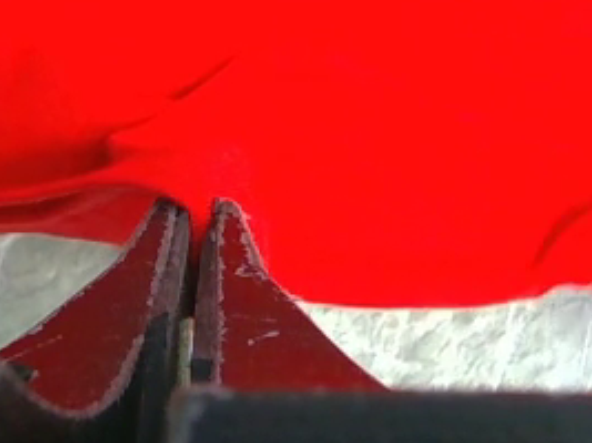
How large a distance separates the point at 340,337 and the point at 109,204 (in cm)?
13.6

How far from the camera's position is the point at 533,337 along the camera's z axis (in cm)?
44.3

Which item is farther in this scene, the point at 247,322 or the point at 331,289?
the point at 331,289

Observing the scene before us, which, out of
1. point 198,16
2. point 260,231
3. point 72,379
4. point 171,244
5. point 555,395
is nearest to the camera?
point 555,395

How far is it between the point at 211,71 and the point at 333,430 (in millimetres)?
256

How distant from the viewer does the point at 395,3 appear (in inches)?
13.08

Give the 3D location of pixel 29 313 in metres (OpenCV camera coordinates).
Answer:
(-0.079, 0.027, 0.257)

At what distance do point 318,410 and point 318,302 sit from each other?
0.30 m

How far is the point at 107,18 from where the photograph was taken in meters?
0.25

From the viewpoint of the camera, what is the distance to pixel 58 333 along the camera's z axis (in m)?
0.09

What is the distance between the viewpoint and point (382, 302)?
35.1 centimetres

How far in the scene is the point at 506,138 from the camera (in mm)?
383

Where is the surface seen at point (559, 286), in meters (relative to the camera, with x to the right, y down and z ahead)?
(0.121, 0.029, 0.414)

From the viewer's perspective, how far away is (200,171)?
0.27m

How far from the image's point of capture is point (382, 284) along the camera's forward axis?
34.5 centimetres

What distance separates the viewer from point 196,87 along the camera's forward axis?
0.28 meters

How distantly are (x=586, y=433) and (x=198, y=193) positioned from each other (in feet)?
0.76

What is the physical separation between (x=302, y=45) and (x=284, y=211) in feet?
0.19

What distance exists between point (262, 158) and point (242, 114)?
0.02 m

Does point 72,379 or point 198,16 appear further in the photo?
point 198,16

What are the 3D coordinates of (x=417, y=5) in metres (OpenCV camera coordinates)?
(0.048, -0.086, 0.340)

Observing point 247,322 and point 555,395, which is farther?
point 247,322

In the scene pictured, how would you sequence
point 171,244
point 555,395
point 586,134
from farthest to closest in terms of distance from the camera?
1. point 586,134
2. point 171,244
3. point 555,395
